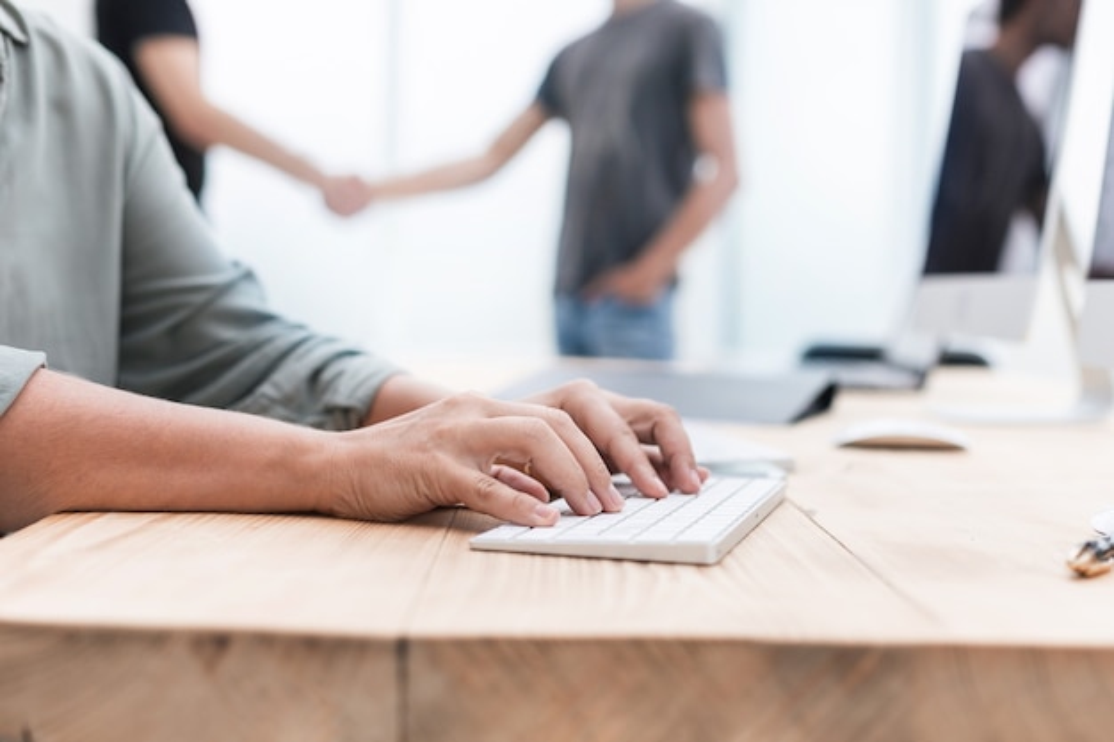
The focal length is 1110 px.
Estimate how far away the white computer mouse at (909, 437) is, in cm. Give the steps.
Endpoints: (834, 438), (968, 442)
Actual span ~ 12.0 cm
Span in the image = sqrt((968 - 834)**2 + (442 - 438)**2) = 134 px
Depth = focal length * actual span / span in the image = 1110 * 12.0 / 134 = 99.4 cm
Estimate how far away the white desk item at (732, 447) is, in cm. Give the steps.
Endpoints: (684, 426), (794, 466)
Actual span ~ 9.1 cm
Span in the image = sqrt((794 - 684)**2 + (466 - 426)**2) = 117 px
Depth = focal length * actual span / span in the image = 1110 * 9.1 / 117 = 86.3 cm
